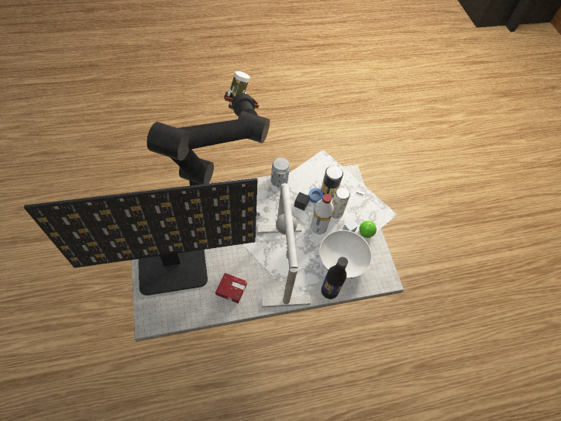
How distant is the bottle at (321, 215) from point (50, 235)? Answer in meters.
0.80
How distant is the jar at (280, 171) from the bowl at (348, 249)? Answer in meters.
0.37
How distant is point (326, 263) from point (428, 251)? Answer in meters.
1.12
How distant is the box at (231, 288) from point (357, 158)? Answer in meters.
1.56
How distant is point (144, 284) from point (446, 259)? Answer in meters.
1.66
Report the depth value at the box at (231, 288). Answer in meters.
1.39
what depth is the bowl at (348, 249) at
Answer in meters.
1.51
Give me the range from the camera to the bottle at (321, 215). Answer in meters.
1.43
